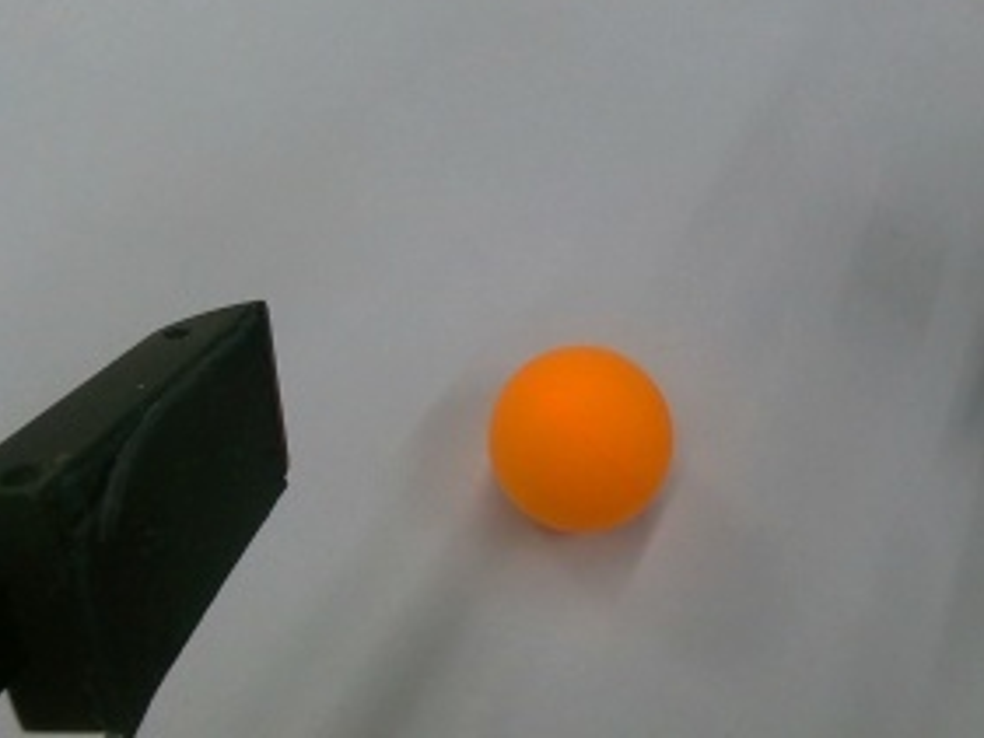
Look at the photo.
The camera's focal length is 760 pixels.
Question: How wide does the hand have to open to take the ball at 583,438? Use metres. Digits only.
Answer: 0.038

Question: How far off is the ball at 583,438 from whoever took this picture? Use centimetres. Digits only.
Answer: 15.0

